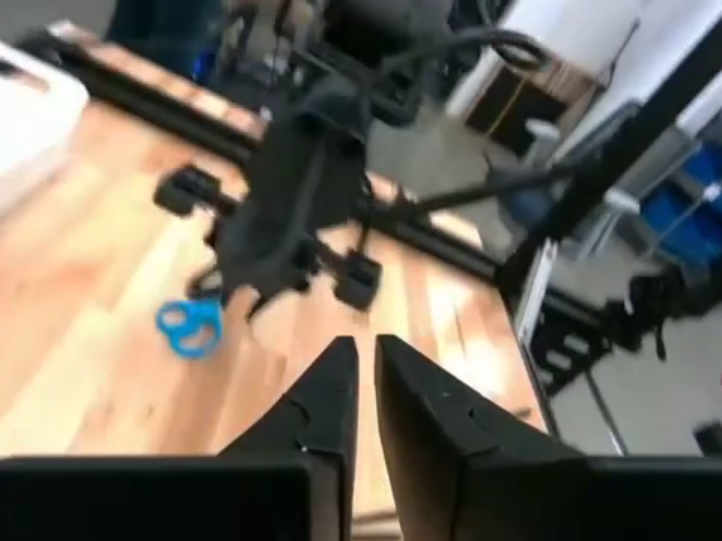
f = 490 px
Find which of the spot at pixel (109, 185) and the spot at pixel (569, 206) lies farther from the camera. Looks like the spot at pixel (569, 206).
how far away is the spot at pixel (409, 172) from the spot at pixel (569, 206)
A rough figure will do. Estimated: 2.7 m.
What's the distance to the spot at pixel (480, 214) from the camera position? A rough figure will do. The depth is 3.0 m.
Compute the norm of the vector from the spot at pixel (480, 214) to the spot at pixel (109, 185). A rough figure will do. Straight line: 2.7 m.
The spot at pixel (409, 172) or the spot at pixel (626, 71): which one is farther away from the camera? Probably the spot at pixel (626, 71).
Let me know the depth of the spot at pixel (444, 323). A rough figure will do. Estimated at 0.6 m.
